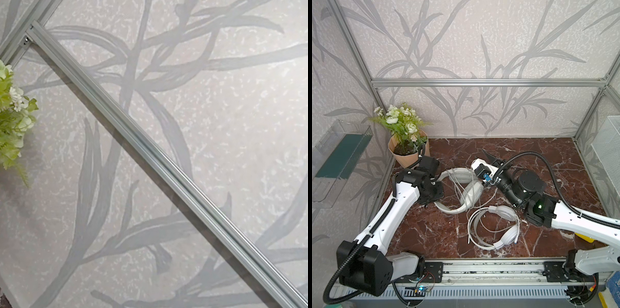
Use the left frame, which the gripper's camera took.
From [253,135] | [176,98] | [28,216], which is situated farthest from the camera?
[28,216]

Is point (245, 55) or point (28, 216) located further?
point (28, 216)

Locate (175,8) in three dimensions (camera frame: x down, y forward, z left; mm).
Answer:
(-254, 656, -35)

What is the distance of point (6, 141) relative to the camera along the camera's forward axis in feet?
1.73

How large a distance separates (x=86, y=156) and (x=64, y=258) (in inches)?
7.41

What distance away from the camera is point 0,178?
0.74m

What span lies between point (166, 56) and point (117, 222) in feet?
0.99

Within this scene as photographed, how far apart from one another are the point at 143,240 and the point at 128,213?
0.173 feet

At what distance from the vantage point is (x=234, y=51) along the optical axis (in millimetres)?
621

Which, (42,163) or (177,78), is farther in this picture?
(42,163)

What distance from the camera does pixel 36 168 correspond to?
71.6 centimetres

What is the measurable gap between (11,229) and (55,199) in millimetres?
120

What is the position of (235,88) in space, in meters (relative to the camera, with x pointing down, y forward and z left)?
(-0.106, 0.617, -0.134)

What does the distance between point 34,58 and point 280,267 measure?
0.59 meters

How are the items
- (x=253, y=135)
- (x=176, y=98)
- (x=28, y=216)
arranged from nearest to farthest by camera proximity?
(x=253, y=135) → (x=176, y=98) → (x=28, y=216)

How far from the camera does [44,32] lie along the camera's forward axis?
690mm

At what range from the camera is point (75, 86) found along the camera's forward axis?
2.306 ft

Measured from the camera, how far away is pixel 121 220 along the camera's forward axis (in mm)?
658

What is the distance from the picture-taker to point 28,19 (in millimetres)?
711

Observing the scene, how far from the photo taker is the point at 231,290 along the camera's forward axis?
0.60 m

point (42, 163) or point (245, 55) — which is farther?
point (42, 163)

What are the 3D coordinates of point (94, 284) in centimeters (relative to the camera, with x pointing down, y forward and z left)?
(22.7, 66.2, 11.4)

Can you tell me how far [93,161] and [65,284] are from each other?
22.8 cm
